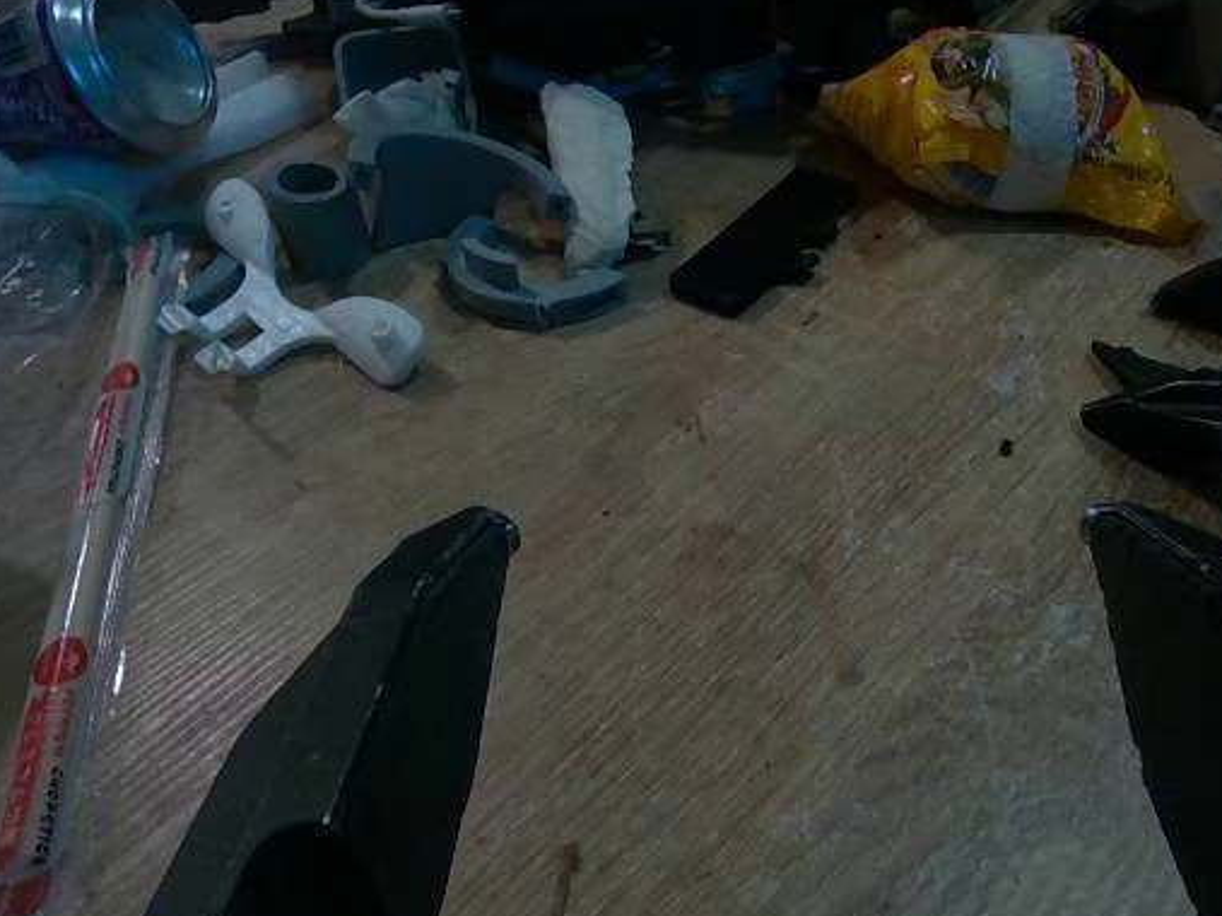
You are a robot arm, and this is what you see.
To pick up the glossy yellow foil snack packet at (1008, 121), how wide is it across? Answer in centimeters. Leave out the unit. 6
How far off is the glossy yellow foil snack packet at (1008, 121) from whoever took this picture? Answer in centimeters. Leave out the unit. 31
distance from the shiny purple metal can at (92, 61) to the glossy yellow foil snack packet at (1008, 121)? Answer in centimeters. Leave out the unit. 28
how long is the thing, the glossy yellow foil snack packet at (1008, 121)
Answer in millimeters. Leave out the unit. 117
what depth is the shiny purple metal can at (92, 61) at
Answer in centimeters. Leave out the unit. 30
